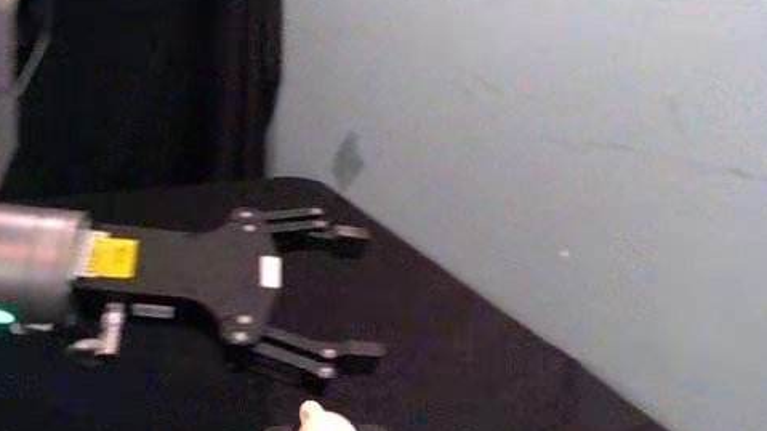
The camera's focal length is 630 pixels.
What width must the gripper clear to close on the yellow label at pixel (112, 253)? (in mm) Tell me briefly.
Around 22 millimeters across.
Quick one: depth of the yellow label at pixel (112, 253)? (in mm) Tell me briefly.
Depth: 304 millimeters.
